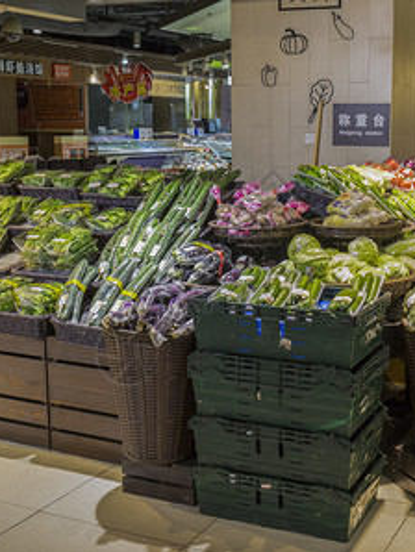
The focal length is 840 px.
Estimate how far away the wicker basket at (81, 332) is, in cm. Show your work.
Edge pixels: (53, 329), (104, 339)
True size ≈ 26.5 cm
Size in the image = √((104 − 53)² + (339 − 329)²) = 52 px
Depth = focal length × true size / size in the image = 840 × 26.5 / 52 = 428.1 cm
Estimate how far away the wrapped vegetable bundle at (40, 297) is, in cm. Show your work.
Edge pixels: (13, 296), (60, 296)
True size ≈ 25.1 cm
Size in the image = 60 − 13 = 47 px
Depth = focal length × true size / size in the image = 840 × 25.1 / 47 = 448.6 cm
